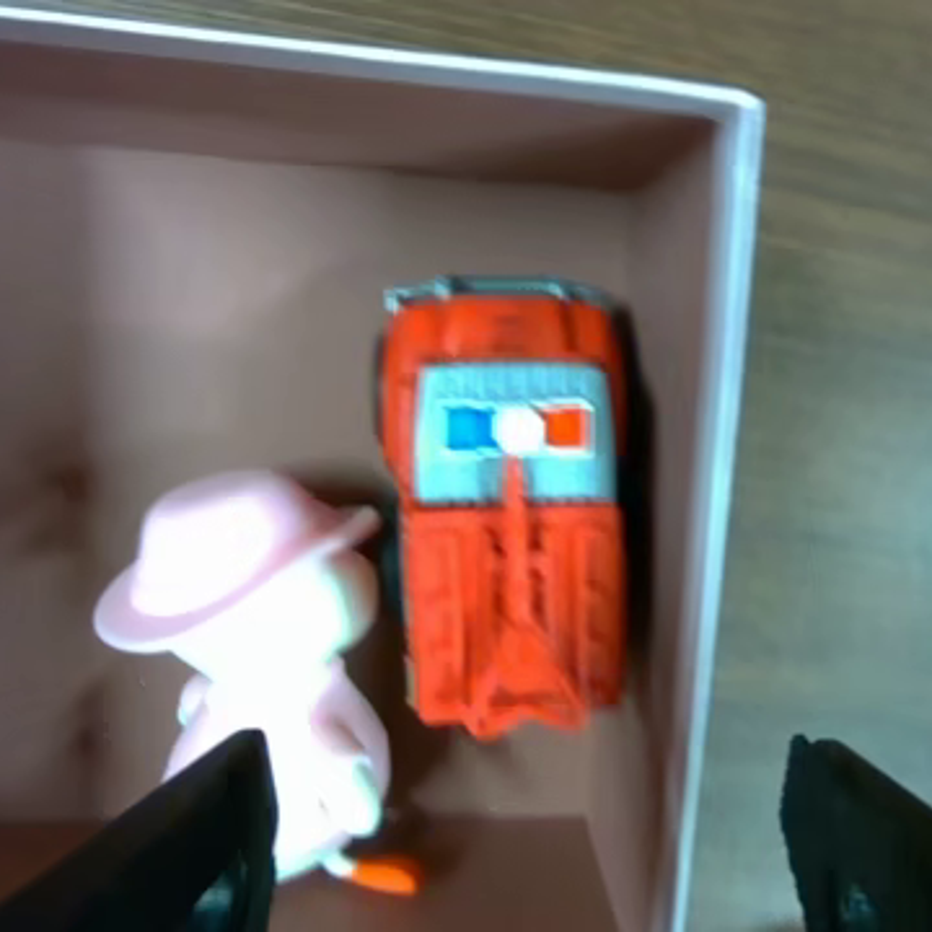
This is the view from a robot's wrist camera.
> Suppose the container near (x=84, y=218) gets nudged to the left in the picture; would it end up more centred?
No
> Would turning the camera right reduce the error in centring the container near (x=84, y=218)?
No
